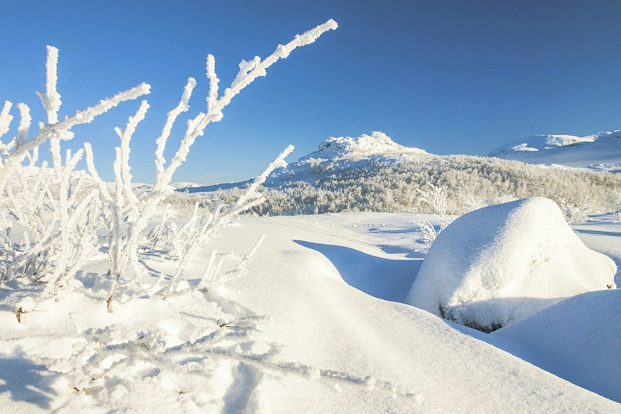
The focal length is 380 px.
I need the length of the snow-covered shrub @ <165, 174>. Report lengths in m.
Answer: 1.01
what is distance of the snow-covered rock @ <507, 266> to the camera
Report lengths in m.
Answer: 2.31
